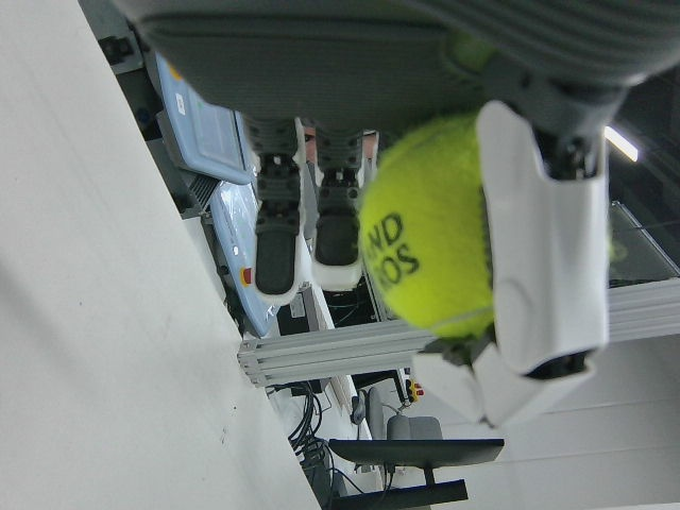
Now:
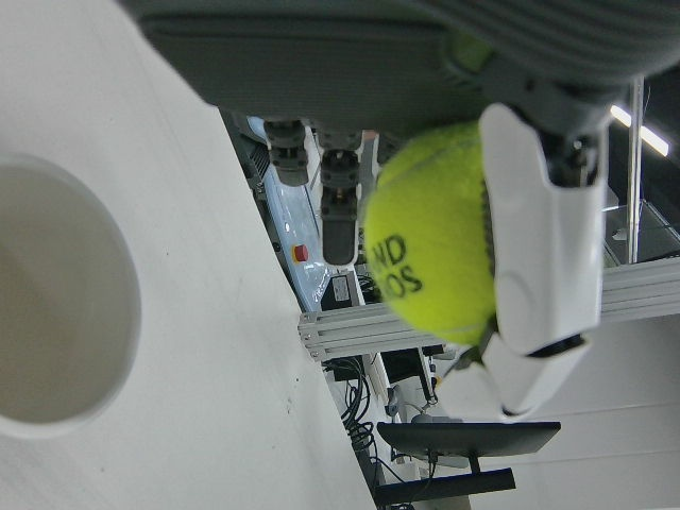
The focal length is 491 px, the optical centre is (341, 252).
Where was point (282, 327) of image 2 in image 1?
[219, 357]
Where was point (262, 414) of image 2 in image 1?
[190, 449]
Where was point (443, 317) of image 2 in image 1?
moved
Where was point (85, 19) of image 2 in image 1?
out of view
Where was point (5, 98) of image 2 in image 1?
out of view
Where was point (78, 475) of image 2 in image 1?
out of view
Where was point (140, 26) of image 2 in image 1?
on the gripper
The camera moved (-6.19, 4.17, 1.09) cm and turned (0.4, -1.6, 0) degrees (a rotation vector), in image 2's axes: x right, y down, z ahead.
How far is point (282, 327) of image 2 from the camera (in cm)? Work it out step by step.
Same point in image 1: (219, 357)
Lens distortion: small
Corrected for the turn = (219, 357) rotated by (-0.4, 1.6, 0) degrees = (233, 360)
Parallax in x = 233 - 282 = -49 px
Pixels from centre = 233 - 341 = -108 px
Depth = (focal length × move right - pixels from centre × move ahead) / parallax = (491 × (-6.19) - (-108) × 1.09) / (-49) = (-3039.29 - (-117.72)) / (-49) = -2921.57 / (-49) = 59.6 cm
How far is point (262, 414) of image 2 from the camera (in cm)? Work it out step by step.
Same point in image 1: (190, 449)
Lens distortion: small
Corrected for the turn = (190, 449) rotated by (-0.4, 1.6, 0) degrees = (204, 451)
Parallax in x = 204 - 262 = -58 px
Pixels from centre = 204 - 341 = -137 px
Depth = (focal length × move right - pixels from centre × move ahead) / parallax = (491 × (-6.19) - (-137) × 1.09) / (-58) = (-3039.29 - (-149.33)) / (-58) = -2889.96 / (-58) = 49.8 cm
